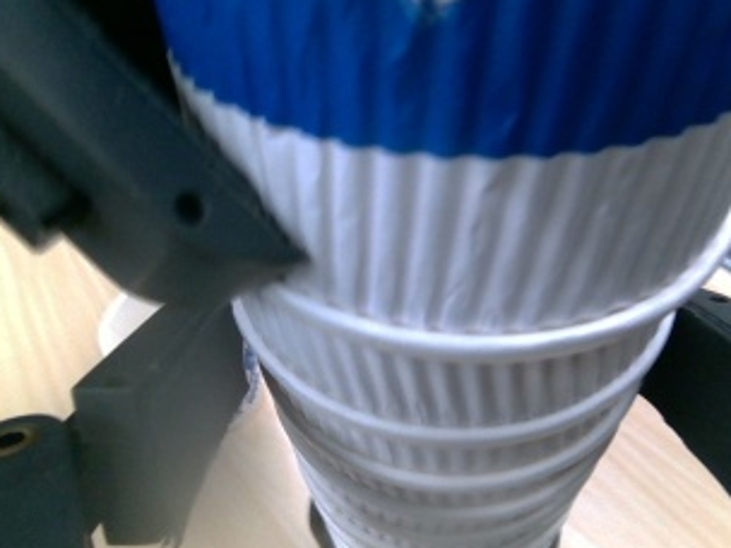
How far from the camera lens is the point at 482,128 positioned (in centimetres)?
4.7

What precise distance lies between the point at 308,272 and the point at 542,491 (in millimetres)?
51

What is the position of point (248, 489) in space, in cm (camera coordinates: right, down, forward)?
(-7.0, 13.0, 31.9)

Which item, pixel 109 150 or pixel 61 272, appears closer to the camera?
pixel 109 150

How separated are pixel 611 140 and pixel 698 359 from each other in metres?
0.048

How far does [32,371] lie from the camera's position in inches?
15.34

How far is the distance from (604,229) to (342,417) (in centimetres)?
3.9

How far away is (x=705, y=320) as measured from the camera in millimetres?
77

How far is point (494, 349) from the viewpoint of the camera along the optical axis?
0.173 ft

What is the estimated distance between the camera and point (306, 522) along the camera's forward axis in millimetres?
303

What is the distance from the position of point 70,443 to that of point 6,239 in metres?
0.514

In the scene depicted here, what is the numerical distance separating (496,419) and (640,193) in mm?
31

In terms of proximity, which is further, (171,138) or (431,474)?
(431,474)

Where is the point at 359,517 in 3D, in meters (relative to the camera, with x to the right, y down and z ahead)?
(-0.001, 0.042, 0.089)

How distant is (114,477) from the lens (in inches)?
2.66

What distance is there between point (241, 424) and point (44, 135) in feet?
1.076

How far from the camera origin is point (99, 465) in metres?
0.067

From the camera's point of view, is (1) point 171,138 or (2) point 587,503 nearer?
(1) point 171,138

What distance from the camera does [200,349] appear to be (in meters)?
0.077

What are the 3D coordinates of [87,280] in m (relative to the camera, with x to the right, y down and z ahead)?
(-0.230, 0.005, 0.446)

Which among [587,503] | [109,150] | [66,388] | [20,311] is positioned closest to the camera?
[109,150]

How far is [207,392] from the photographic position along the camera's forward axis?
0.080 metres

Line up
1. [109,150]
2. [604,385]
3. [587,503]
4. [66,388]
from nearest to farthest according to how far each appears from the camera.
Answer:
[109,150], [604,385], [587,503], [66,388]
